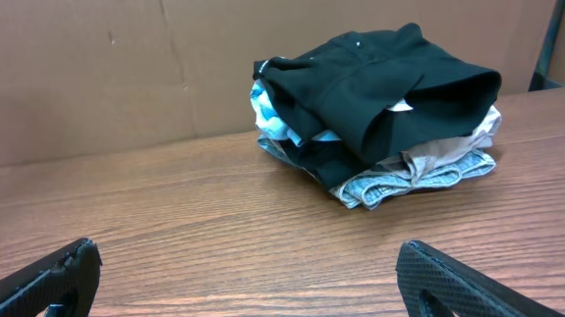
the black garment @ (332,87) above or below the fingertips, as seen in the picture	above
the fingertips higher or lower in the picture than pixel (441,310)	higher
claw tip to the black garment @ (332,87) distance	26.4 centimetres
